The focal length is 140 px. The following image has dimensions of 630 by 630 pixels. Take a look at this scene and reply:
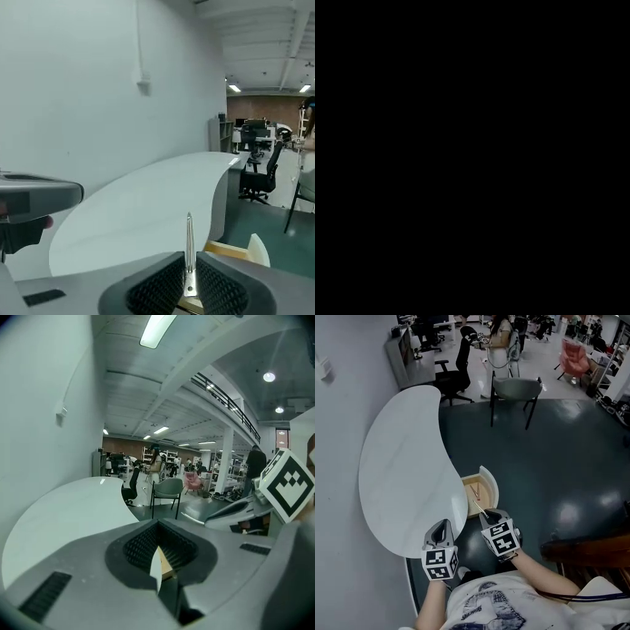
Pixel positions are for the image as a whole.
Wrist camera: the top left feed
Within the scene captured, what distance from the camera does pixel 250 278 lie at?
0.042m

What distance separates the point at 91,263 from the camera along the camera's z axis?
27.5 centimetres

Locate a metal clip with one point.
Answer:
(189, 258)

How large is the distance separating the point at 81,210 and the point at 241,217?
1453 millimetres

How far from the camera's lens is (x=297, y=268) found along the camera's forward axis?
1.522 ft

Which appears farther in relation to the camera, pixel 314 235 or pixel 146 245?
pixel 314 235

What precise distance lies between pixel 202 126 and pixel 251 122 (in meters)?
2.849

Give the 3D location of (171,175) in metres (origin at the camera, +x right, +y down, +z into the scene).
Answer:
(0.074, 0.095, 0.720)

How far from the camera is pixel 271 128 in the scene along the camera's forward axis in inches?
120.71

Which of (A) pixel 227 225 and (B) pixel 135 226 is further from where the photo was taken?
(A) pixel 227 225

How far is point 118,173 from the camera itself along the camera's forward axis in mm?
819

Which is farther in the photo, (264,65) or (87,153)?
(264,65)

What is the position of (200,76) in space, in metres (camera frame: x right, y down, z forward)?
(0.435, -0.944, 1.442)

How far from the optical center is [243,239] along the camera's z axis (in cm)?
91.1

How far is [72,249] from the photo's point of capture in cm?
33.0

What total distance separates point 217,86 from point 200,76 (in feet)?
1.852

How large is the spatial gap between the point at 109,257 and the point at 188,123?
1.268 meters

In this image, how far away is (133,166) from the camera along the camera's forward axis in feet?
2.935
